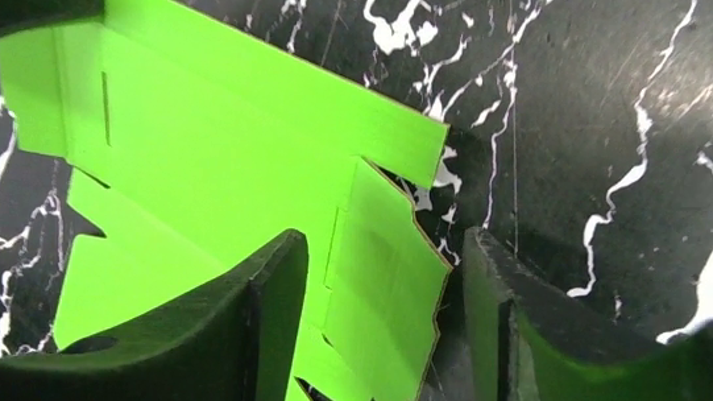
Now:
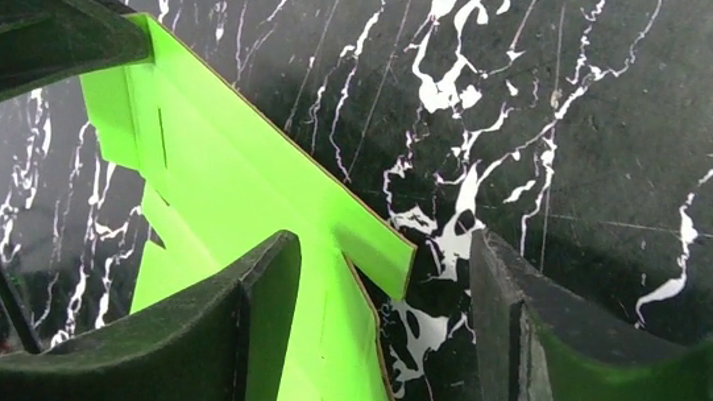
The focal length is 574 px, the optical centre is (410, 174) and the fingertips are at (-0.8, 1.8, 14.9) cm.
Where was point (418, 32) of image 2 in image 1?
out of view
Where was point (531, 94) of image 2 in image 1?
[488, 22]
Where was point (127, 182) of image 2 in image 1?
[26, 181]
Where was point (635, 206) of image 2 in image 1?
[595, 108]
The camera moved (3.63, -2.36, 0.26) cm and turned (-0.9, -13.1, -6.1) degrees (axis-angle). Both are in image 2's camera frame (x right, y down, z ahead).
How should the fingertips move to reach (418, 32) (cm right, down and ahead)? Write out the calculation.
In image 1: out of view, so can't triangulate
Estimated depth ≈ 20.2 cm
Right of the camera = (x - centre x) · depth / focal length = (418 - 410) · 20.2 / 574 = 0.3 cm
Down from the camera = (y - centre y) · depth / focal length = (32 - 174) · 20.2 / 574 = -5.0 cm
Offset = (right, down, depth) - fingertips = (0.3, -5.0, 20.2) - (-0.8, 1.8, 14.9) = (1.1, -6.8, 5.3) cm
Between the fingers? no
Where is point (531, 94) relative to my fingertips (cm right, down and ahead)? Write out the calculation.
In image 1: (488, 22)
Lens distortion: small
Without the rotation = (488, 22) rotated by (0.9, 13.1, 6.1) degrees = (647, 19)
Shift in x = 647 - 531 = 116 px
Pixels from centre = 647 - 410 = 237 px
Depth = (focal length · move right - pixels from centre · move ahead) / shift = (574 · 3.63 - 237 · 0.26) / 116 = (2083.62 - 61.62) / 116 = 2022 / 116 = 17.4 cm
Right of the camera = (x - centre x) · depth / focal length = (531 - 410) · 17.4 / 574 = 3.7 cm
Down from the camera = (y - centre y) · depth / focal length = (94 - 174) · 17.4 / 574 = -2.4 cm
Offset = (right, down, depth) - fingertips = (3.7, -2.4, 17.4) - (-0.8, 1.8, 14.9) = (4.5, -4.2, 2.5) cm
Between the fingers? no
